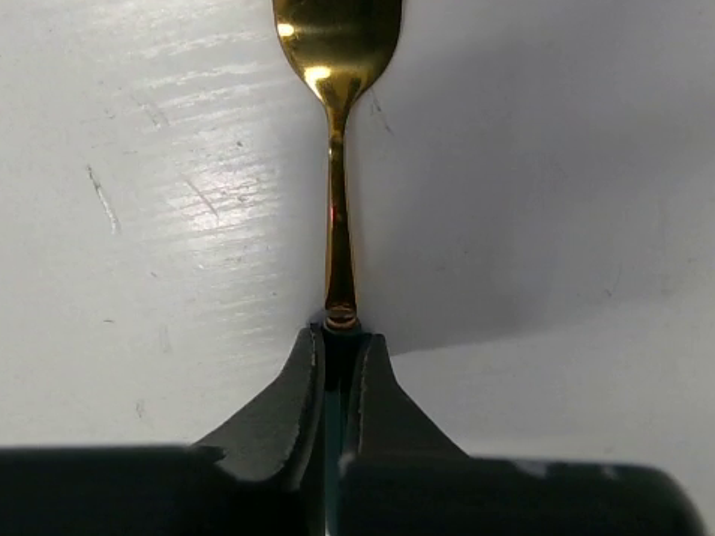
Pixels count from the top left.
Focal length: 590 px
Question: Which one is more in the foreground, the spot at (83, 250) or the spot at (11, 526)? Use a full sentence.
Answer: Of the spot at (83, 250) and the spot at (11, 526), the lower depth value goes to the spot at (11, 526).

Question: Which one is more in the foreground, the spot at (17, 318) or the spot at (296, 177)? Use a full sentence.
Answer: Of the spot at (17, 318) and the spot at (296, 177), the lower depth value goes to the spot at (296, 177).

Question: Which one is more in the foreground, the spot at (597, 274) or the spot at (669, 20)? Use a full sentence.
Answer: Of the spot at (597, 274) and the spot at (669, 20), the lower depth value goes to the spot at (669, 20).

